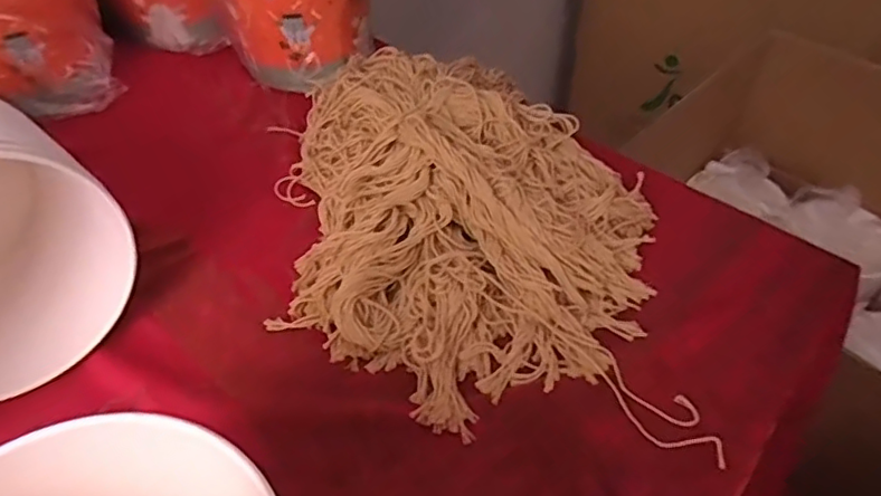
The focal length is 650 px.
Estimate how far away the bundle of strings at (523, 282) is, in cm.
48.8
